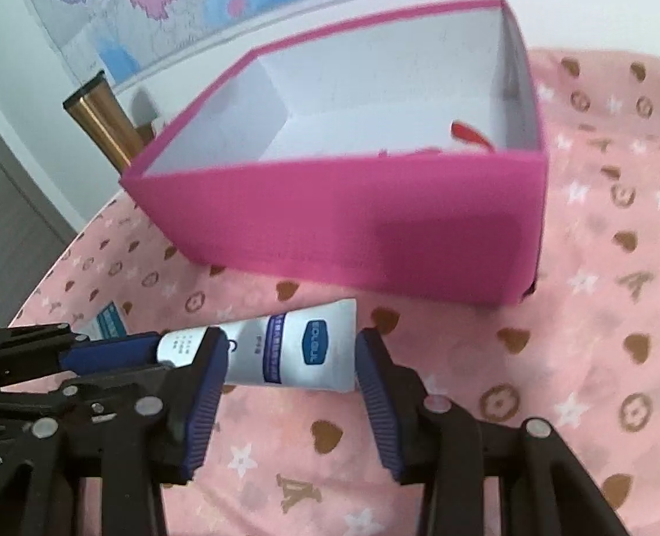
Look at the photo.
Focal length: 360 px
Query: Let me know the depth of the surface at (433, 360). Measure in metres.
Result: Approximately 0.186 metres.
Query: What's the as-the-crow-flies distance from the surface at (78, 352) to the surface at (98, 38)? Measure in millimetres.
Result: Approximately 628 millimetres.
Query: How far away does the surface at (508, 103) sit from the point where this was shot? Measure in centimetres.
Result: Approximately 29.4 centimetres.
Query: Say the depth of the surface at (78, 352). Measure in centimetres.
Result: Approximately 14.5 centimetres.
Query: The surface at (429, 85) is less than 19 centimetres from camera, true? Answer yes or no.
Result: No.
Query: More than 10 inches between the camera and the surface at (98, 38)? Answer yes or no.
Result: Yes.
